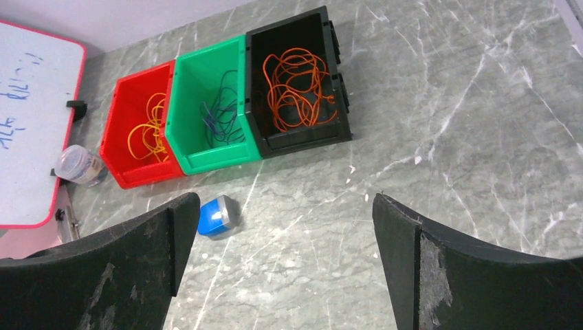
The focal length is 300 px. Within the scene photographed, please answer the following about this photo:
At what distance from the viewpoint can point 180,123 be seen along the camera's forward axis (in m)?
0.422

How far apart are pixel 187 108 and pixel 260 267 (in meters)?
0.254

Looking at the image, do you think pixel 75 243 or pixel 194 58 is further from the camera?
pixel 194 58

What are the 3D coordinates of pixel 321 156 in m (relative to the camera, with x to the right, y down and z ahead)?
(0.033, -0.010, 0.401)

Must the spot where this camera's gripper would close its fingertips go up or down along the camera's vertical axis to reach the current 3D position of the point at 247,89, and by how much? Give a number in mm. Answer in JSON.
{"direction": "up", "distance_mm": 114}

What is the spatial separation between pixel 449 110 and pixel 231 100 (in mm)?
324

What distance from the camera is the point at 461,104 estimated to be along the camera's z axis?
36.5 centimetres

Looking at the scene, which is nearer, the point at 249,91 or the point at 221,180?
the point at 249,91

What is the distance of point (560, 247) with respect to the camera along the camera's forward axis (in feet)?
0.912

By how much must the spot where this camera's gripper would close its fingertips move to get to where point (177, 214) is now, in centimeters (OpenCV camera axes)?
(-4.3, 0.2, -2.7)

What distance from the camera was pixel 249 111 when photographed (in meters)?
0.367

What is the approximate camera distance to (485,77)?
368mm

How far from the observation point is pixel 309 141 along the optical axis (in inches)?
14.91

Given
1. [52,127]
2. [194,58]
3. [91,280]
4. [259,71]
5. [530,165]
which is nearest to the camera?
[91,280]

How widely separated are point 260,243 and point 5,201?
441 millimetres

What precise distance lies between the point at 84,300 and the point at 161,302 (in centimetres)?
4.3

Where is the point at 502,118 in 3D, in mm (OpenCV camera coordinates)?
(238, -52, 341)

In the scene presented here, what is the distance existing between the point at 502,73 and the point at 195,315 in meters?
0.486

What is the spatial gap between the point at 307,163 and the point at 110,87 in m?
0.504

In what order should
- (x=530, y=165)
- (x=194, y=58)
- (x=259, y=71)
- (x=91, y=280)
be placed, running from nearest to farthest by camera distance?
1. (x=91, y=280)
2. (x=530, y=165)
3. (x=259, y=71)
4. (x=194, y=58)

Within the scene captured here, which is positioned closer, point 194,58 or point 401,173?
point 401,173

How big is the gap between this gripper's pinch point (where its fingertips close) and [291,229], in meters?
0.235

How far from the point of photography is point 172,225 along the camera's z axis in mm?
117

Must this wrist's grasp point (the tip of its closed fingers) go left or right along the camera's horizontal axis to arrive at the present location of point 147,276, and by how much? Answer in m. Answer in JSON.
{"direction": "left", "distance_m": 0.043}

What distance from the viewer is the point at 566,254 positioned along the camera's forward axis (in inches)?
10.83

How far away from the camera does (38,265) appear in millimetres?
61

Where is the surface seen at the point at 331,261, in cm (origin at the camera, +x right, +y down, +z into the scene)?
(3.9, 11.3, 34.4)
